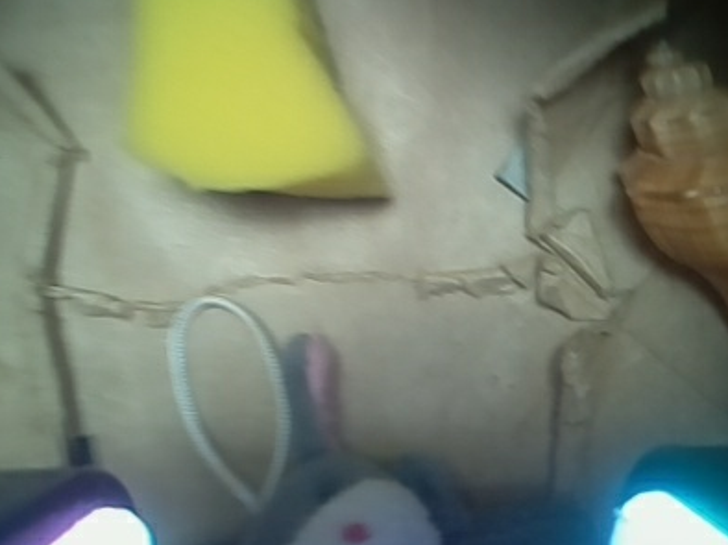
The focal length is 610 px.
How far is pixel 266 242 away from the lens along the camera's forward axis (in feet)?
0.44

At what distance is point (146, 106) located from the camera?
10.7 cm

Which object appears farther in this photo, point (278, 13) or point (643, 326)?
point (643, 326)

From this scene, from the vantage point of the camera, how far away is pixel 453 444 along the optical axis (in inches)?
5.17

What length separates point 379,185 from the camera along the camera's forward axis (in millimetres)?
122

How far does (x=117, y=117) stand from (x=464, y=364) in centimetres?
9.3

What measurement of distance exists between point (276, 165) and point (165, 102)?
0.074ft

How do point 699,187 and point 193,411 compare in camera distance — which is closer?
point 699,187

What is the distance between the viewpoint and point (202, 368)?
133 millimetres

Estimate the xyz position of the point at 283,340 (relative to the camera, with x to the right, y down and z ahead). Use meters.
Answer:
(-0.018, 0.015, 0.133)

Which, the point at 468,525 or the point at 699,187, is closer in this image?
the point at 699,187

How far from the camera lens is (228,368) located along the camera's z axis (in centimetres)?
13.3

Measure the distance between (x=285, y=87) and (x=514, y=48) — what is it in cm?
5.3

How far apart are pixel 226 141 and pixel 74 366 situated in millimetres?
64

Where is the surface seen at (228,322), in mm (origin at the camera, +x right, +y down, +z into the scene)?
(-30, 11, 133)

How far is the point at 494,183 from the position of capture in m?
0.13

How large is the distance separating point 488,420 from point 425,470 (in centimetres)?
1.7

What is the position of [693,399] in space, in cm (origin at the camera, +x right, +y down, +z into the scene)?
(7.0, 2.7, 12.7)

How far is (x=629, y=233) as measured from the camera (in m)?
0.13

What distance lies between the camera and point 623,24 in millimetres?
108

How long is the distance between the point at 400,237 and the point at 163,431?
0.221 ft
